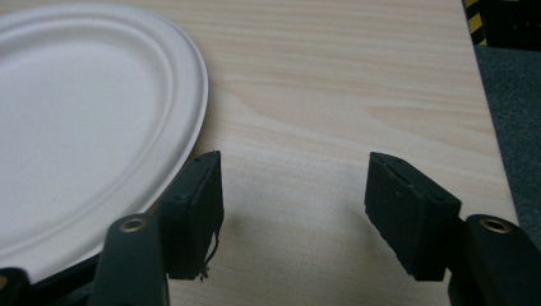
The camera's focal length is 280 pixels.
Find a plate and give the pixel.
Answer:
x=83, y=126
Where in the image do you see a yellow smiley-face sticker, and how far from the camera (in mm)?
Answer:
I'd need a view that shows the yellow smiley-face sticker, and this one doesn't.
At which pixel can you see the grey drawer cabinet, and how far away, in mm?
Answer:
There isn't a grey drawer cabinet in this view.
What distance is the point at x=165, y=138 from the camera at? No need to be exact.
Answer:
around 116 mm
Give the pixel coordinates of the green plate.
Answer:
I'd need a view that shows the green plate, and this one doesn't.
